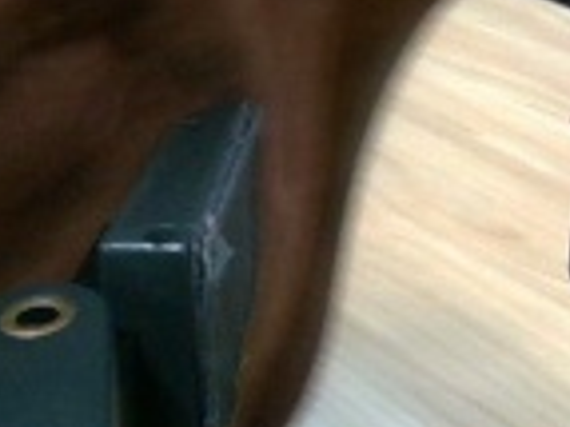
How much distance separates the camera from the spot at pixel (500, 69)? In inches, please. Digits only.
22
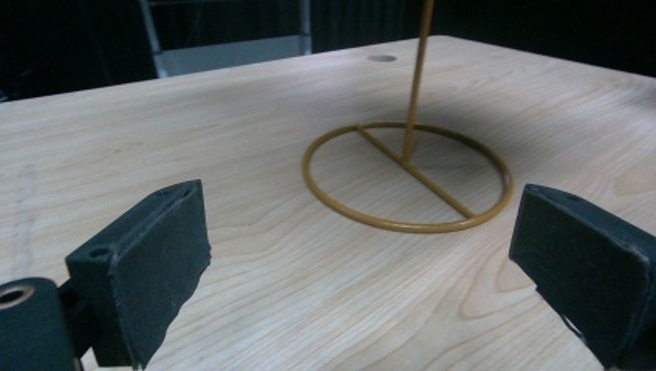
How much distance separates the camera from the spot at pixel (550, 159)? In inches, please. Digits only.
11
